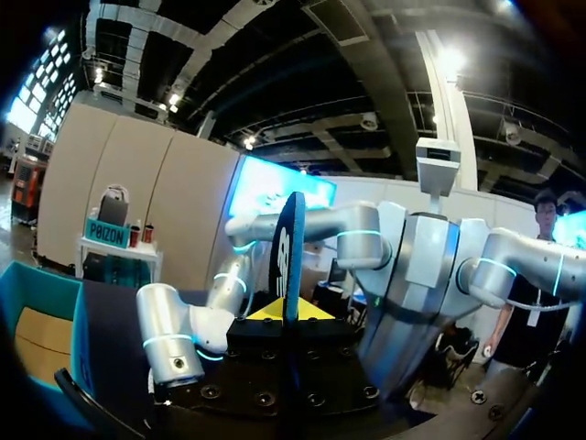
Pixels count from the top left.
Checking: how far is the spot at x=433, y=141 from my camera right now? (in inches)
Roughly 19.5in.
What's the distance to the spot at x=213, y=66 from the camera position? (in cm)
It's about 371.8cm away.
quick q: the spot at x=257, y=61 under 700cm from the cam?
yes
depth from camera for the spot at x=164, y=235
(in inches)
Maybe 67.0in.
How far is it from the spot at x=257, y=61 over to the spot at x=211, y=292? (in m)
Somewhere around 5.341m.
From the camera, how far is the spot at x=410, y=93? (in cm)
It's roughly 320.4cm from the lens.
